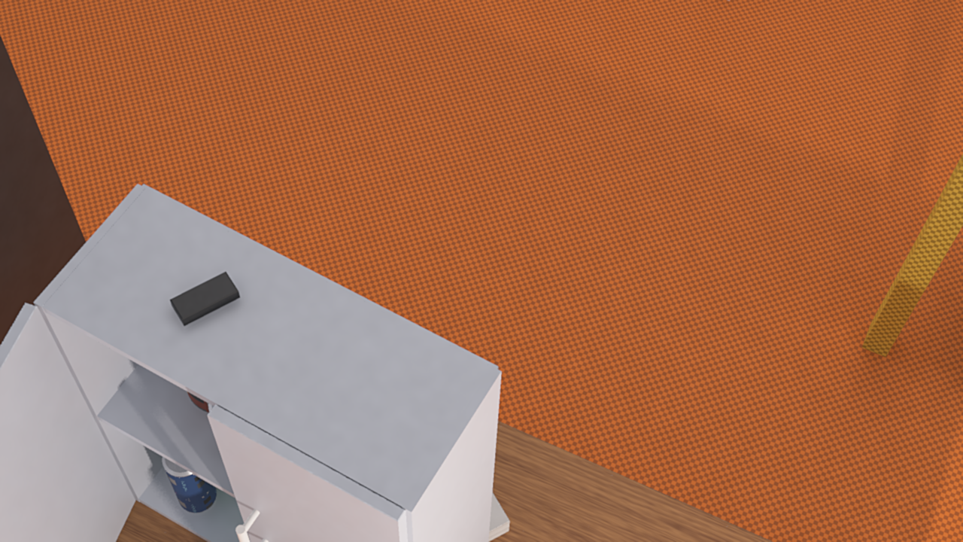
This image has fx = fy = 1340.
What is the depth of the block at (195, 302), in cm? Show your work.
Physical span ≈ 6.6 cm
Edges: (176, 313), (233, 284)
Span in pixels = sqrt((233 - 176)^2 + (313 - 284)^2) = 64 px
Depth = focal length * physical span / span in pixels = 1340 * 6.6 / 64 = 138.2 cm
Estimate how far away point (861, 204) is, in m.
3.20
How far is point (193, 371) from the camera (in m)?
1.39
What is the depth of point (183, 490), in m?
1.79
